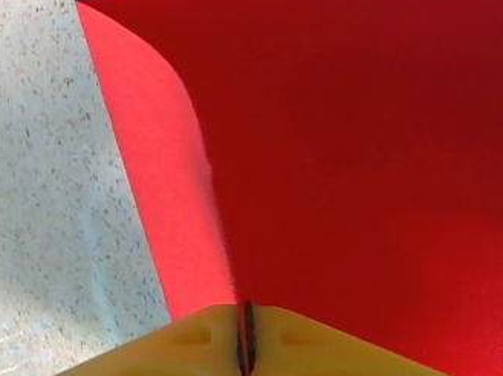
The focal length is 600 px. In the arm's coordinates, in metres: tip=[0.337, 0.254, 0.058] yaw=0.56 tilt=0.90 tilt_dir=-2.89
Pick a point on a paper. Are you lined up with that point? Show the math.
Paper: pixel (360, 142)
Spot straight below the gripper: (384, 270)
Offset right in the image ≈ -0.005 m
Offset up in the image ≈ 0.024 m
Image right, in the arm's axes = (cos(yaw), sin(yaw)) = (cos(0.56), sin(0.56)) = (0.847, 0.531)
Image up, in the arm's axes = (-sin(yaw), cos(yaw)) = (-0.531, 0.847)
Move = offset right * image right + offset up * image up = -0.005 * (0.847, 0.531) + 0.024 * (-0.531, 0.847) = (-0.017, 0.018) m
Goal = tip + move = (0.337, 0.254) + (-0.017, 0.018) = (0.320, 0.272) m
Distance to move = sqrt((-0.017)^2 + 0.018^2) = 0.025 m
Lined up (within 0.02 m)? 0.025 >= 0.02, so no
